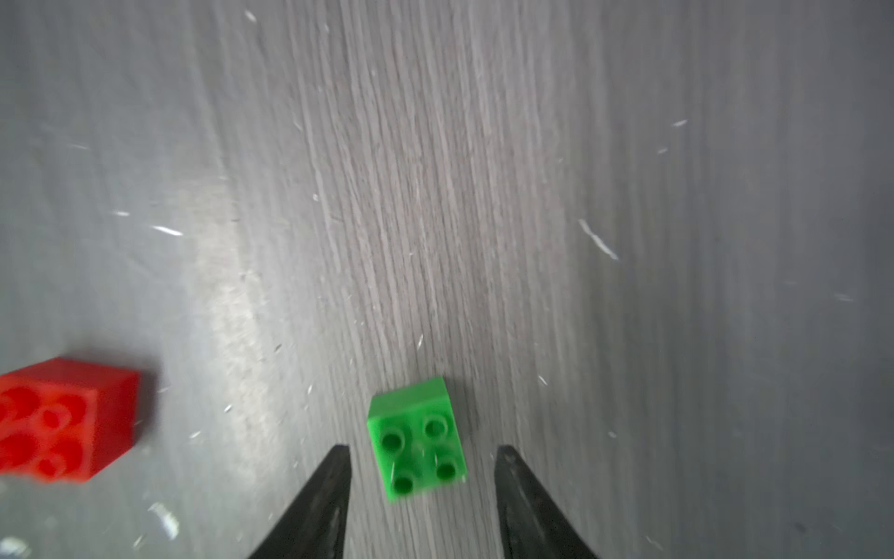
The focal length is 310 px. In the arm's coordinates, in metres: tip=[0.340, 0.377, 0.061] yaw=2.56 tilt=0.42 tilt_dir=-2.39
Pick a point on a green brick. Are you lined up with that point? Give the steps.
Green brick: at (411, 422)
Spot straight below the gripper: (431, 430)
Gap right in the image ≈ -0.007 m
Gap up in the image ≈ 0.002 m
Image right, in the arm's axes = (cos(yaw), sin(yaw)) = (cos(2.56), sin(2.56)) = (-0.836, 0.549)
Image up, in the arm's axes = (-sin(yaw), cos(yaw)) = (-0.549, -0.836)
Move = gap right × image right + gap up × image up = -0.007 × (-0.836, 0.549) + 0.002 × (-0.549, -0.836) = (0.005, -0.006) m
Goal = tip + move = (0.340, 0.377) + (0.005, -0.006) = (0.345, 0.371) m
Length of the move = √(0.005² + (-0.006)²) = 0.008 m
Lined up (within 0.02 m)? 0.008 < 0.02, so yes
